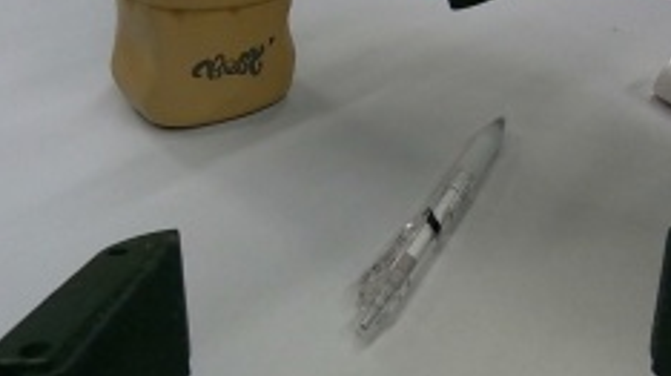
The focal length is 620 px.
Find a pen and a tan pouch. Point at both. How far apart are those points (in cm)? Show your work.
Pen: pixel (391, 276), depth ≈ 23.2 cm
Tan pouch: pixel (205, 53), depth ≈ 25.9 cm
Gap across the image ≈ 11.9 cm
Depth gap = 25.9 - 23.2 = 2.7 cm
Total distance = √(gap across the image² + depth gap²) = √(11.9² + 2.7²) = 12.2 cm
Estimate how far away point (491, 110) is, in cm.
32.6
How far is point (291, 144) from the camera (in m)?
0.286
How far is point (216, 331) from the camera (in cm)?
21.1
